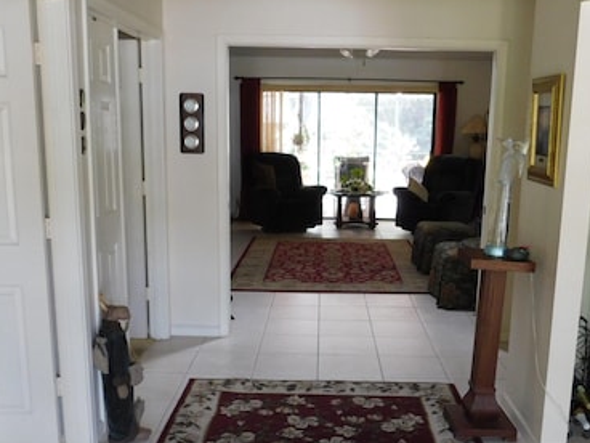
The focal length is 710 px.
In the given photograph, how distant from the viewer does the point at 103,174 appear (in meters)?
3.75

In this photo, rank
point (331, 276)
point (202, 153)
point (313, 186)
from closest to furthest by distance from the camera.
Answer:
point (202, 153) < point (331, 276) < point (313, 186)

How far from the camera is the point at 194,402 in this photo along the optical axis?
387 cm

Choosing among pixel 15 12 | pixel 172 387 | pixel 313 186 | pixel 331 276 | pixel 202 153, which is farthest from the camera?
pixel 313 186

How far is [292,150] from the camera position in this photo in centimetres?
1117

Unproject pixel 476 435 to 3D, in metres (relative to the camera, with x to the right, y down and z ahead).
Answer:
(0.89, 1.05, 3.37)

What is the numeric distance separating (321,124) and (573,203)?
27.0ft

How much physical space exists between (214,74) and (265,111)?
6105 mm

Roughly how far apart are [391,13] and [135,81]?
5.63 feet

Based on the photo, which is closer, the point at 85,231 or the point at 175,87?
the point at 85,231

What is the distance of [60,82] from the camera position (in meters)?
3.04

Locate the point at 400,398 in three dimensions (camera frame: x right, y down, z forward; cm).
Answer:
(59, 100, 393)

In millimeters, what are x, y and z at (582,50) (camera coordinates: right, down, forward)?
(1199, -708, 2959)

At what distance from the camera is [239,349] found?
4762 millimetres

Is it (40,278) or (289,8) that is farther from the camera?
(289,8)

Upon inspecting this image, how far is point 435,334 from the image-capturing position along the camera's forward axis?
16.9 feet

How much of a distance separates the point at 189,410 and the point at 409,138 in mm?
7952

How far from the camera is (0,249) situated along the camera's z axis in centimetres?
311

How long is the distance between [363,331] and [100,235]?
2.25 m

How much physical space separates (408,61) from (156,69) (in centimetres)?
640

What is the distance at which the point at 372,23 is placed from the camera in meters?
4.70

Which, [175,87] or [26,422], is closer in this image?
[26,422]

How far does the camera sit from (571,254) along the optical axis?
308 centimetres
